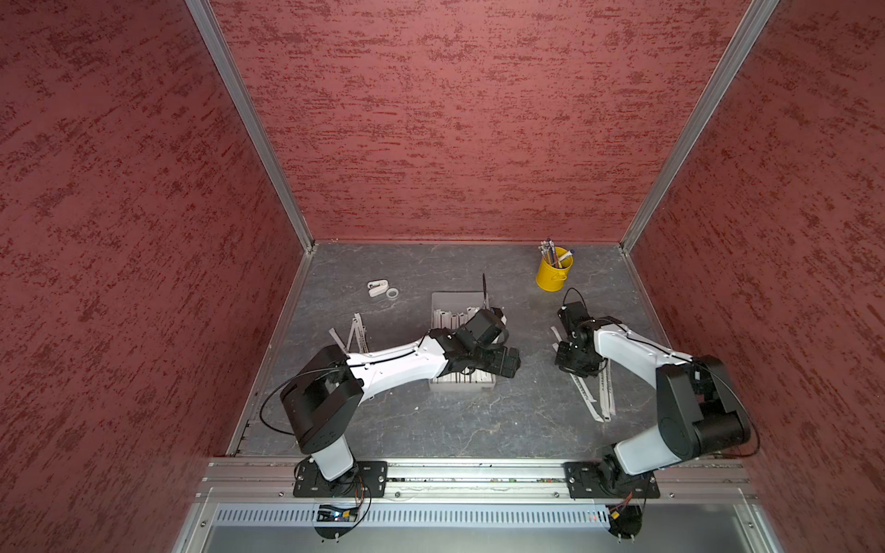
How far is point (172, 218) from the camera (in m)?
0.665
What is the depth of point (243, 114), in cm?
87.6
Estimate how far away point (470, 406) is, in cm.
86.6
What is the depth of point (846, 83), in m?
0.579
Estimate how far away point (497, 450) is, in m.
0.801
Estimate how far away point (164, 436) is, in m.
0.652
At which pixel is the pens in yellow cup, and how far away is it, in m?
(546, 246), 0.978 m
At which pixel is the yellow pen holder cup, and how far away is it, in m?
(550, 278), 1.051 m
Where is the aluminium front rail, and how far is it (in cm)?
(716, 479), 77.5 cm
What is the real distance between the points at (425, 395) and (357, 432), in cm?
18.7
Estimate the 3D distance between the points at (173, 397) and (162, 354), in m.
0.099
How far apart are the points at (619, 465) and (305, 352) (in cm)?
82.1
